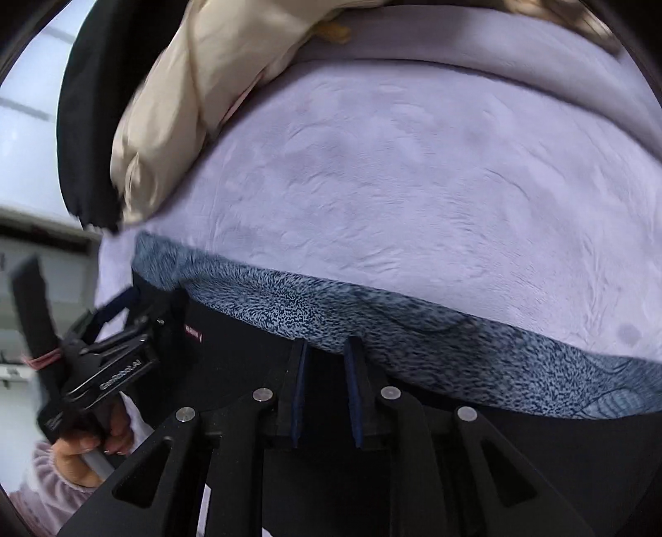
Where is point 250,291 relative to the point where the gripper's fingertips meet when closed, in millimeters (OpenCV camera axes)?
(-41, -31, 2)

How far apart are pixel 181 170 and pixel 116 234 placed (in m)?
0.136

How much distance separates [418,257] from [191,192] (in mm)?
157

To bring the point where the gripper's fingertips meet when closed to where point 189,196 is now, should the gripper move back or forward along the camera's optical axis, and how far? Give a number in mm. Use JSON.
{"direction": "forward", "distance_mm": 30}

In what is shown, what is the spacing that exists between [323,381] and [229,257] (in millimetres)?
82

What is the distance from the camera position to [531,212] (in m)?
0.079

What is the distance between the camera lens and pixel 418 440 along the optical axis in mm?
54

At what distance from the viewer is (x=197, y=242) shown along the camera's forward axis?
0.483 ft

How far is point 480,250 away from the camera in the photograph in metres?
0.087

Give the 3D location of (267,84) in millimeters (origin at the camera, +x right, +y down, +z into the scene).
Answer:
(-44, -150, 148)

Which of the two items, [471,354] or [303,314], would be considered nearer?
[471,354]

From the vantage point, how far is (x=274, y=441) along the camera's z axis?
6.1cm

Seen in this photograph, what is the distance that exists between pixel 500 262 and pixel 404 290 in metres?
0.042

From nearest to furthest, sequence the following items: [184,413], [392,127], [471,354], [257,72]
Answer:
[184,413] < [471,354] < [392,127] < [257,72]

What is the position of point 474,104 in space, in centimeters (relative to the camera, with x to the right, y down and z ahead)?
(7.7, -9.2, 9.2)

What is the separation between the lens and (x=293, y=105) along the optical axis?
0.131 metres

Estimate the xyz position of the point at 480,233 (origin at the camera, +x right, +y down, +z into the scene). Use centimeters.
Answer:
(6.2, -1.9, 8.8)

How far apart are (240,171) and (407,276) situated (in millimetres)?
114

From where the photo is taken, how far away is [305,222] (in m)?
0.117

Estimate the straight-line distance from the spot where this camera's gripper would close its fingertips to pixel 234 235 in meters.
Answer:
0.080

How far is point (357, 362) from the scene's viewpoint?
9.0 centimetres

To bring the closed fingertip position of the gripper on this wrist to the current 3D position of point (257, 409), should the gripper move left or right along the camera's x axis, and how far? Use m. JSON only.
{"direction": "left", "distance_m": 0.022}

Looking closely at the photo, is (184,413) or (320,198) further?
(320,198)

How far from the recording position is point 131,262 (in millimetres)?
192

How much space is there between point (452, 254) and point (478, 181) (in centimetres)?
3.6

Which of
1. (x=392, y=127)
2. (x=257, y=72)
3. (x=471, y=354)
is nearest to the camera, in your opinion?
(x=471, y=354)

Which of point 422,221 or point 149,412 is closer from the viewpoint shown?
point 422,221
